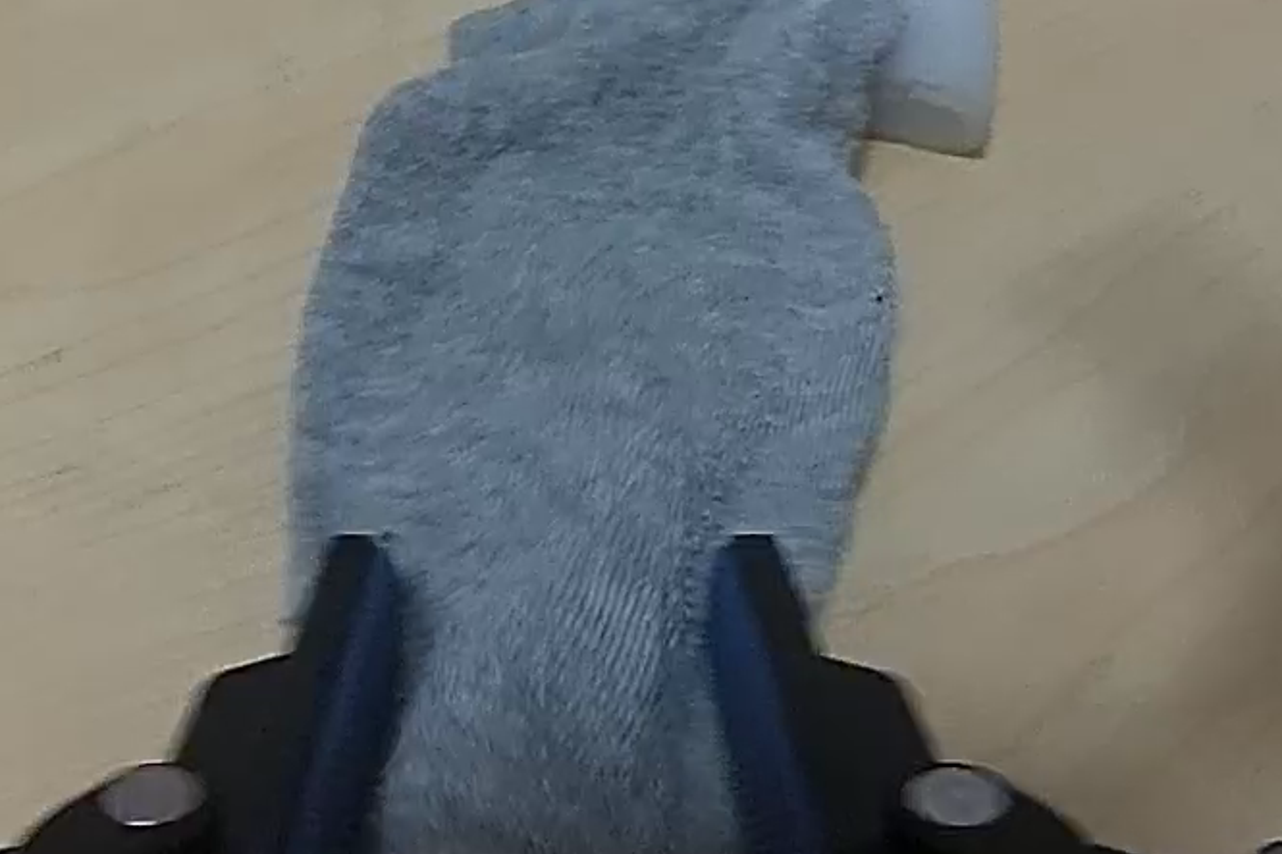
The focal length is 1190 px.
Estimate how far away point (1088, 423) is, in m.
0.144
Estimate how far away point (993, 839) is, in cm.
6.7
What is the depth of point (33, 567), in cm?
13.1
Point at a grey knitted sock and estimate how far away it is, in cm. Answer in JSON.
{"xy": [598, 311], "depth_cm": 14.3}
